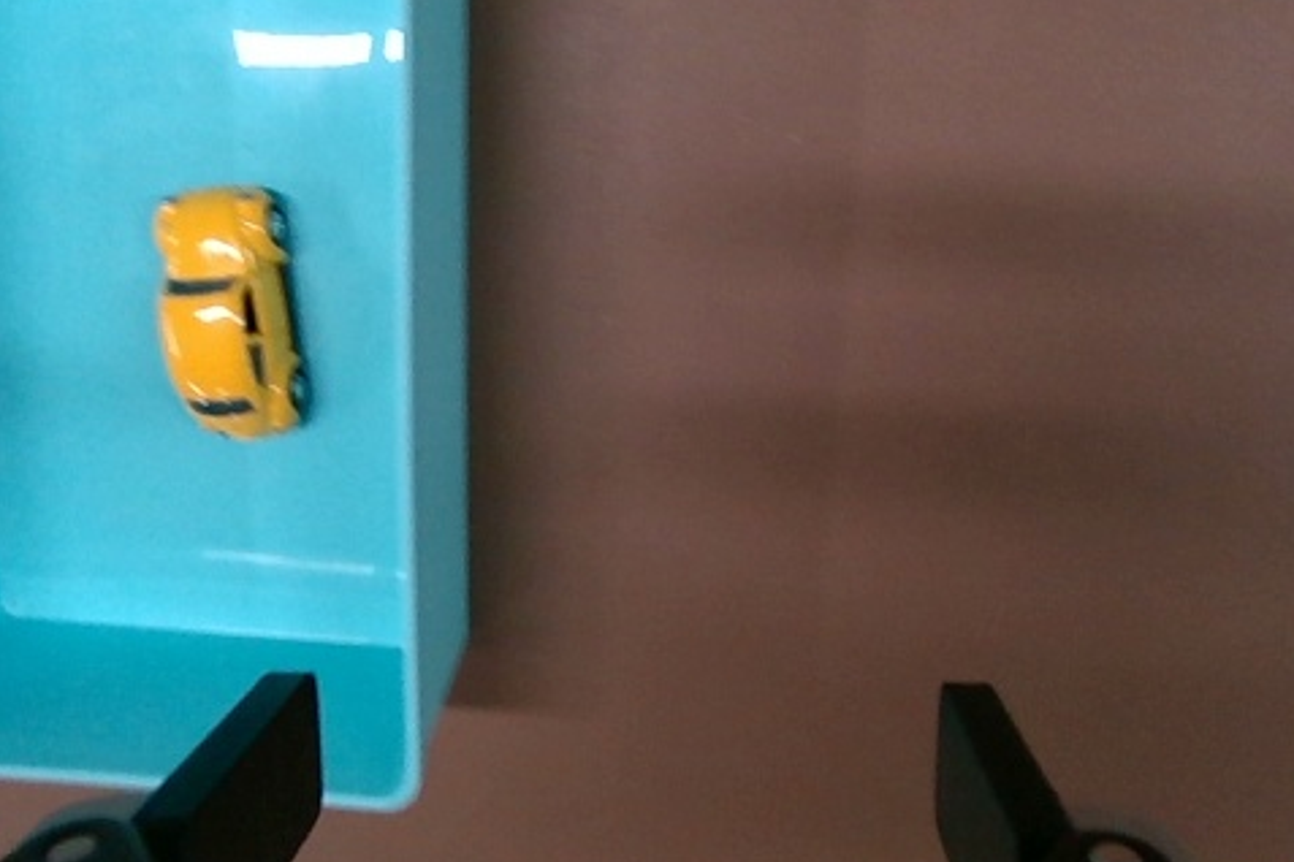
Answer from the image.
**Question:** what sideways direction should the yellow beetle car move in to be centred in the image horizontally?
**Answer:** right

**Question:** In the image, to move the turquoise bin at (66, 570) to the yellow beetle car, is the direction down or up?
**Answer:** up

